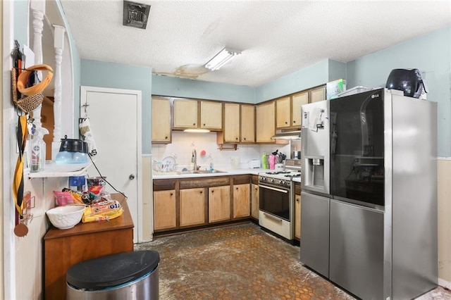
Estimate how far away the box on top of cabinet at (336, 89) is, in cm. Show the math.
Opposite edges: (335, 79), (335, 98)
Actual size ≈ 21.5 cm
Size in pixels = 98 − 79 = 19 px
Focal length ≈ 240 px
Depth = focal length × actual size / size in pixels = 240 × 21.5 / 19 = 271.6 cm
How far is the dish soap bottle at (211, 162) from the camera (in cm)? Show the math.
Opposite edges: (210, 155), (211, 171)
Actual size ≈ 31.0 cm
Size in pixels = √((211 − 210)² + (171 − 155)²) = 16 px
Depth = focal length × actual size / size in pixels = 240 × 31.0 / 16 = 465.0 cm
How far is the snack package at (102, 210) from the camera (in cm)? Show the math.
Opposite edges: (83, 213), (123, 209)
Actual size ≈ 29.4 cm
Size in pixels = √((123 − 83)² + (213 − 209)²) = 40 px
Depth = focal length × actual size / size in pixels = 240 × 29.4 / 40 = 176.4 cm
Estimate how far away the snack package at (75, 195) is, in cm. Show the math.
Opposite edges: (61, 191), (89, 198)
Actual size ≈ 22.4 cm
Size in pixels = √((89 − 61)² + (198 − 191)²) = 29 px
Depth = focal length × actual size / size in pixels = 240 × 22.4 / 29 = 185.4 cm
